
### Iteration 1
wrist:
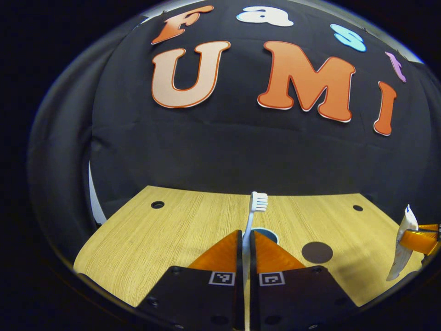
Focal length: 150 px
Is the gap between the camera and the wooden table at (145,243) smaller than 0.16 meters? No.
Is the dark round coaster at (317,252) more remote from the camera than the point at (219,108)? No.
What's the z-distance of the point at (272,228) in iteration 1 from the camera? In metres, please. Maybe 0.418 meters.
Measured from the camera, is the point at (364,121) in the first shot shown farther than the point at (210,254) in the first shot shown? Yes.

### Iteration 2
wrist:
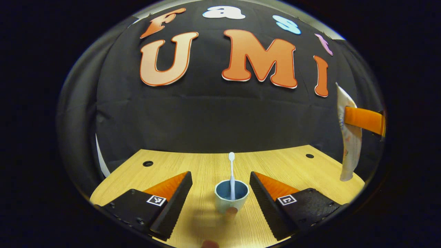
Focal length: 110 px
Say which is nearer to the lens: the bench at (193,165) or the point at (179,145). The bench at (193,165) is nearer the lens.
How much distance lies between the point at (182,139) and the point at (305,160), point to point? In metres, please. Roughly 0.696 meters.
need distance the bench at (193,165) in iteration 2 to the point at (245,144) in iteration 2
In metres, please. Straight line: 0.300 meters.
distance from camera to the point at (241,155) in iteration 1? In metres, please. Looks like 0.560 meters.

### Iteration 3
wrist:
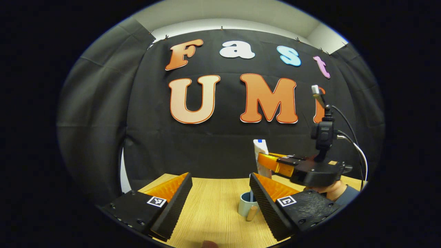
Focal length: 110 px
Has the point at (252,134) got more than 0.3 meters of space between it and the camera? Yes.
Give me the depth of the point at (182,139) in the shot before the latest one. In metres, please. Estimated at 0.550 meters.
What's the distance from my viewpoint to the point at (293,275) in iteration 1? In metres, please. Approximately 0.050 meters.
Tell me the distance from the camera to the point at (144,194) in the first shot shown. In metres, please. Around 0.633 meters.
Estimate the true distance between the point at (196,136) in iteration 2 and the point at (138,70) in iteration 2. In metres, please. ~0.542 meters
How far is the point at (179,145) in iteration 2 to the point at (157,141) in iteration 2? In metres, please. Straight line: 0.140 meters.
